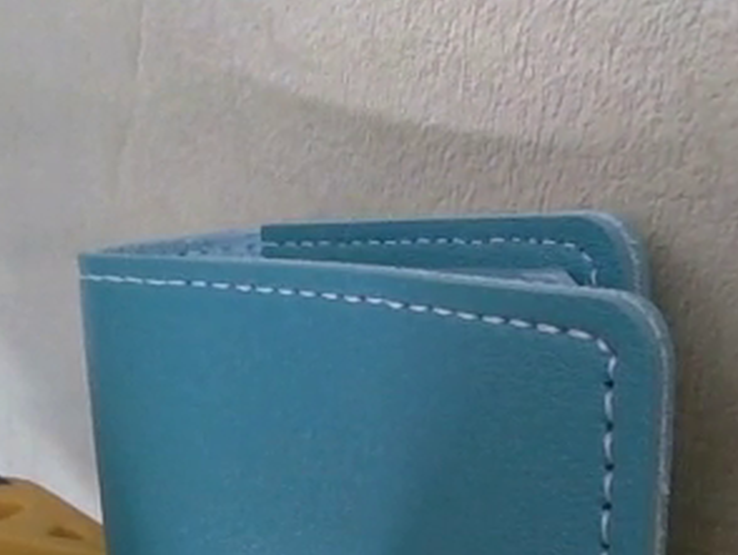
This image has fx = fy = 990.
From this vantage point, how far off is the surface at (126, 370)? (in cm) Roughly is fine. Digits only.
11
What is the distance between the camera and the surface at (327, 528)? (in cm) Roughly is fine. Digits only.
9
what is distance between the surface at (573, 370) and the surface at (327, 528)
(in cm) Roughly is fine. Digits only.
3
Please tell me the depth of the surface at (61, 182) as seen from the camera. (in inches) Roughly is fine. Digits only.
7
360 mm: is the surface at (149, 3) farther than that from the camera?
no
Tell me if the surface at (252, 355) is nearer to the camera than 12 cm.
yes
